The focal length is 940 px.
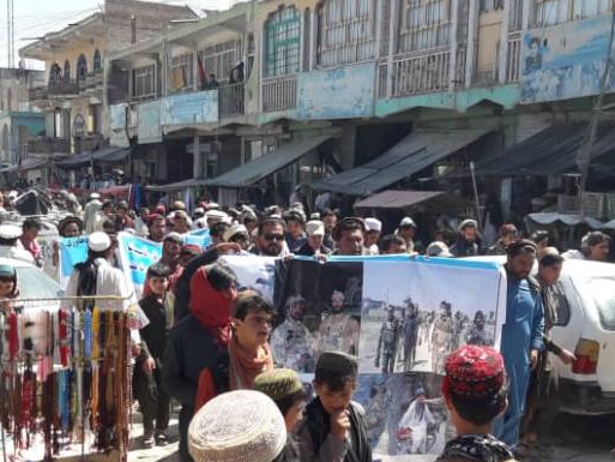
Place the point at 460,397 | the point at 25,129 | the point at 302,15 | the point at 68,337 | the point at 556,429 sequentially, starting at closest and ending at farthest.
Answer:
the point at 460,397
the point at 68,337
the point at 556,429
the point at 302,15
the point at 25,129

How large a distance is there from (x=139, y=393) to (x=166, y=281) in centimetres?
98

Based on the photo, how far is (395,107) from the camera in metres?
21.2

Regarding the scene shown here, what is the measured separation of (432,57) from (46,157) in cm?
2973

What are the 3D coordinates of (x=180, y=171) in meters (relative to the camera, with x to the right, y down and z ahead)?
(-4.78, -2.24, 35.60)

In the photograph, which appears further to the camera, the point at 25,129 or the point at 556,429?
the point at 25,129

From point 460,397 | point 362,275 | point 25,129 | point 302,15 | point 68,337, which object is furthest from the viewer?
point 25,129

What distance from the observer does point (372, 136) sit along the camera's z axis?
24395 mm

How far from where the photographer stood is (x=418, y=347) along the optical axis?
5834 mm

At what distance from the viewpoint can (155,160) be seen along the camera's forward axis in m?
36.9

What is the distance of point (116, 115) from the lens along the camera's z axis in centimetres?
3822

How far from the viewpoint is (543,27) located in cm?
1707

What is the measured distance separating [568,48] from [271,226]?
979cm

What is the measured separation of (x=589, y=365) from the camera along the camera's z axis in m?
7.65

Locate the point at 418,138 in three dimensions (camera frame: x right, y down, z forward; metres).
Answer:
(2.58, -2.13, 21.85)

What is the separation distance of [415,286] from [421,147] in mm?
15571

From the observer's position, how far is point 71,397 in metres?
4.96

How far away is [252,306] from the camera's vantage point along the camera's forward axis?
4.08 m

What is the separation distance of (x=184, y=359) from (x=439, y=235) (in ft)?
40.9

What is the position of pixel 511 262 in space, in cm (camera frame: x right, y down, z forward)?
(137, 21, 632)

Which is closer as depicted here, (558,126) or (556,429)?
(556,429)

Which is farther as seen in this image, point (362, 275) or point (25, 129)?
point (25, 129)

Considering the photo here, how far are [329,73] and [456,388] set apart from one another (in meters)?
21.4
